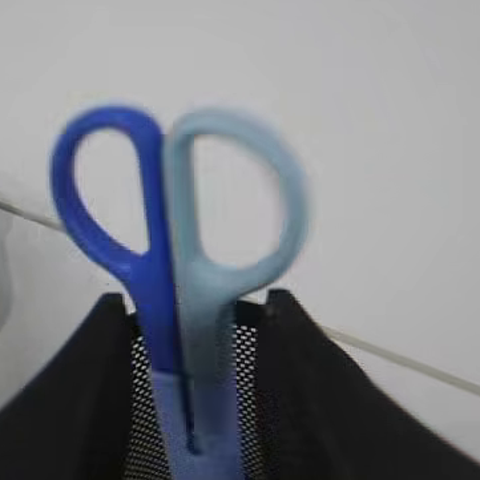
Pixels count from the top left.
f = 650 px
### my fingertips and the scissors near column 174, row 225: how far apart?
22 millimetres

